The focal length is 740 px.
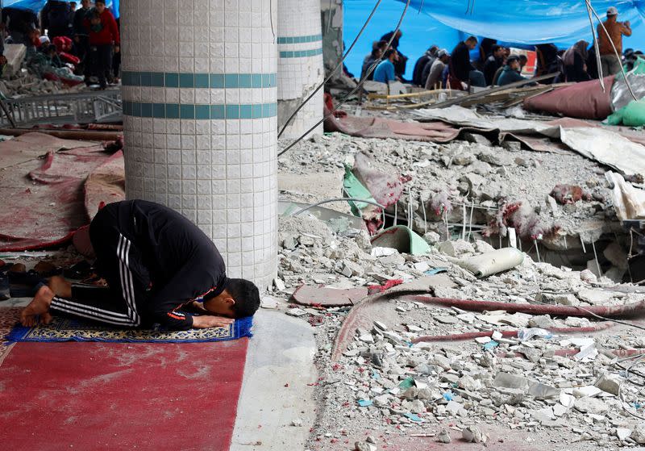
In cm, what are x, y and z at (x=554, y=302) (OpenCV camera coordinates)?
(161, 53, 509)

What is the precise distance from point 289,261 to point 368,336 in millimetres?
1275

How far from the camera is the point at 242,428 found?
328 centimetres

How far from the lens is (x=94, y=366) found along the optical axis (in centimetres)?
379

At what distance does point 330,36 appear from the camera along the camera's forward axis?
15.8 metres

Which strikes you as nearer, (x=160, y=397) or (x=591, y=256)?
(x=160, y=397)

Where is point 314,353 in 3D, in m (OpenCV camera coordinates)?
(-0.04, 0.71, 4.09)

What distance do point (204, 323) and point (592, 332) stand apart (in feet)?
7.82

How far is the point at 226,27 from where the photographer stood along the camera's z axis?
4.36 meters

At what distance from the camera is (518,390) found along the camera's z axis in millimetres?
3557

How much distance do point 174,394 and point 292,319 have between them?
1138 mm

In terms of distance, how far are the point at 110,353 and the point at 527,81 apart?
37.6 ft

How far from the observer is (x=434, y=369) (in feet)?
12.6

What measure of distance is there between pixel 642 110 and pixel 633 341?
7964 millimetres

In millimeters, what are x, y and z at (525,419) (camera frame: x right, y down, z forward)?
(934, 895, 3389)

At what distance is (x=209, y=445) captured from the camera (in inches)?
122

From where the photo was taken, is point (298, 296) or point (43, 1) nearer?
point (298, 296)

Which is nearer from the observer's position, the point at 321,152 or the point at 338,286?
the point at 338,286

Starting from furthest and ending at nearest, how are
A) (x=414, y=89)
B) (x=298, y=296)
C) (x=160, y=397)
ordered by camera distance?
(x=414, y=89) > (x=298, y=296) > (x=160, y=397)

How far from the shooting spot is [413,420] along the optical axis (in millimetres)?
3350

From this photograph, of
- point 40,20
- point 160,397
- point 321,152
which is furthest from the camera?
point 40,20

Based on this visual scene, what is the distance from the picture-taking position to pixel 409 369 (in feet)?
12.7

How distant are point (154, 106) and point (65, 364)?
5.27 feet
